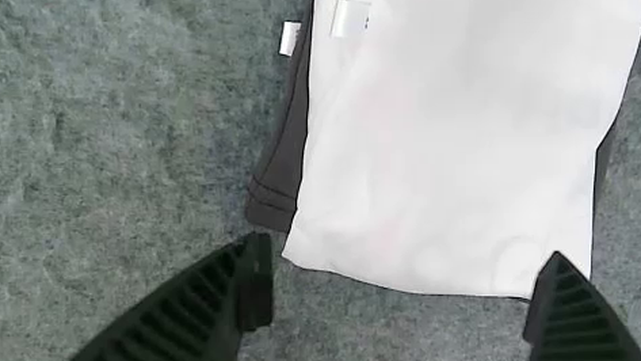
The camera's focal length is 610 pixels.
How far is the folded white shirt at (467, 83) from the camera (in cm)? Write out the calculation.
Real span ≈ 13.9 cm
Edge pixels: (298, 43), (616, 119)
Span in pixels = √((616 - 298)² + (119 - 43)²) = 327 px
Depth = focal length · real span / span in pixels = 610 · 13.9 / 327 = 25.9 cm
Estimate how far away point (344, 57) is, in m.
0.23
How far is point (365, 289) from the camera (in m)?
0.29
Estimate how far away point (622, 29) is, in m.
0.26
